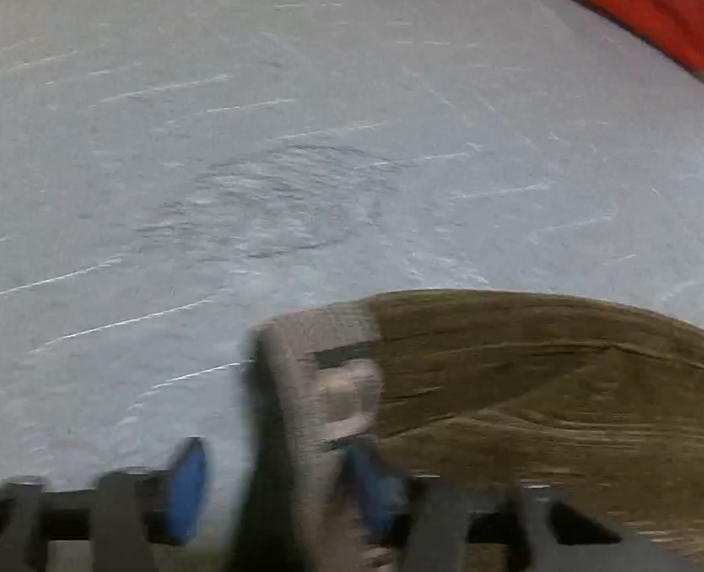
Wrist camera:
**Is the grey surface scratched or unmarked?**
The grey surface is scratched, with many light marks.

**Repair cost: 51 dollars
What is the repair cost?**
51 dollars

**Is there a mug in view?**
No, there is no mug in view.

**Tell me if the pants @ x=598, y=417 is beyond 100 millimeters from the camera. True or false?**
true

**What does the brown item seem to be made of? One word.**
Fabric

